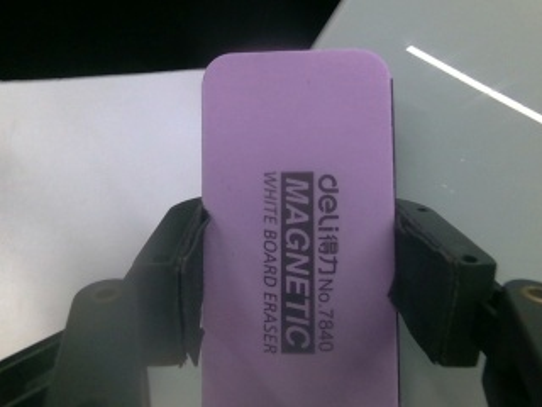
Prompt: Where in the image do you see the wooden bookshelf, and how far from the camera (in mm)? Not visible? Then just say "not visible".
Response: not visible

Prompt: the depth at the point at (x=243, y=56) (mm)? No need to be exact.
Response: Approximately 92 millimeters.

